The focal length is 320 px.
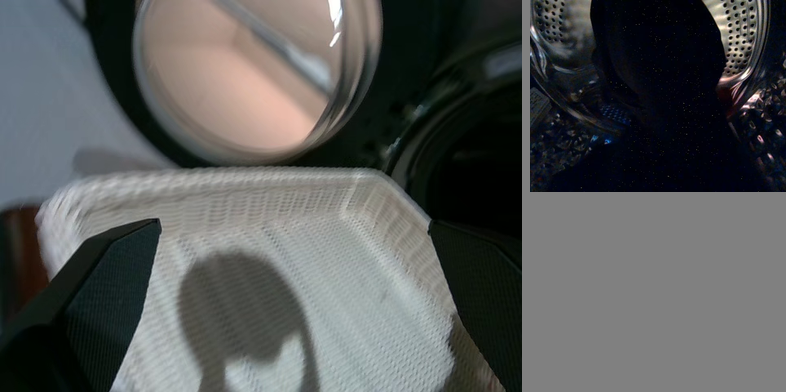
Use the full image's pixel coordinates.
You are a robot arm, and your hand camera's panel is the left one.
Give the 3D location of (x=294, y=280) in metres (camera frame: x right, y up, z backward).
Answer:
(0.036, -0.086, -0.340)

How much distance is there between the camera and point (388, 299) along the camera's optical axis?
397 mm

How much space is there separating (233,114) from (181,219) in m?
0.194

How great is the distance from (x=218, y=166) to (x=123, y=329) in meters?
0.369

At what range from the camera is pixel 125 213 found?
0.766 ft

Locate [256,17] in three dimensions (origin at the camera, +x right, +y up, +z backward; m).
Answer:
(-0.005, 0.199, -0.352)

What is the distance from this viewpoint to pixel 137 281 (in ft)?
0.294

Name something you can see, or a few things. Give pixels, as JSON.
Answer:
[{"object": "round glass door", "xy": [244, 74]}]

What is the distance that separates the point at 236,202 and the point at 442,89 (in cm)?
31.2

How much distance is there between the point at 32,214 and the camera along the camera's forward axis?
245 mm

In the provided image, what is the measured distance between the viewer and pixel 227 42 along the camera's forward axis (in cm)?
38.3

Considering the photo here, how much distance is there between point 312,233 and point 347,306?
0.311 feet

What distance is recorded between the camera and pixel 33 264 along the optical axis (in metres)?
0.217

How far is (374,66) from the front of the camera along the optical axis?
1.237 ft

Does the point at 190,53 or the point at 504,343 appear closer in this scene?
the point at 504,343

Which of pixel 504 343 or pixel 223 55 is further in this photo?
pixel 223 55

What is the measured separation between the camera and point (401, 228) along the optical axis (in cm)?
47.9

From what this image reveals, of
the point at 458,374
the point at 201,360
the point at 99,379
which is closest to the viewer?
the point at 99,379
